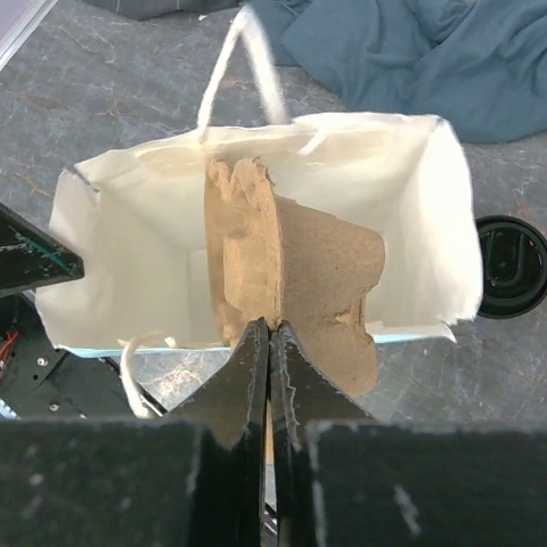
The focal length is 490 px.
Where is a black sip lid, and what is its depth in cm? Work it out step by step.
Pixel: (517, 255)
Endpoints: (514, 218), (517, 314)
Span in pixels = √((517 − 514)² + (314 − 218)²) = 96 px
Actual span ≈ 7.9 cm
Distance = focal length × actual span ÷ span in pixels = 490 × 7.9 ÷ 96 = 40.3 cm
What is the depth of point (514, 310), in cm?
40.6
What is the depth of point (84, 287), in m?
0.286
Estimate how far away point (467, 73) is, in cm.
49.6
